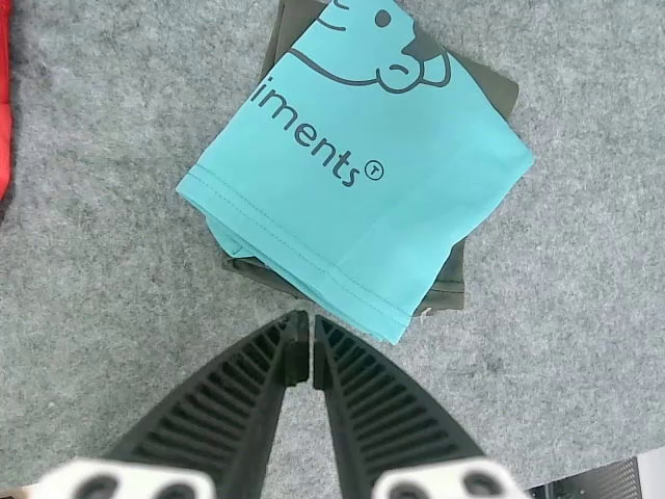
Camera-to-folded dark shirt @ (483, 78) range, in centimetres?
29.9

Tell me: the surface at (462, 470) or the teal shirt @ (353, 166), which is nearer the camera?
surface at (462, 470)

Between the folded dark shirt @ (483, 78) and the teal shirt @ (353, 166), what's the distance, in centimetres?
10.9

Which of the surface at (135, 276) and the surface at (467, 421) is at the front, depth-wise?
surface at (135, 276)

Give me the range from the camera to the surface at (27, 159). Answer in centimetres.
25.4

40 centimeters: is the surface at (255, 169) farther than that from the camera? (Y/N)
N.

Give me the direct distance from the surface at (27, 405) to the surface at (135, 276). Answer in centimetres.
9.1

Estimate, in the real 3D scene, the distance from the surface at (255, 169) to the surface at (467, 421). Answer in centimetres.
23.1

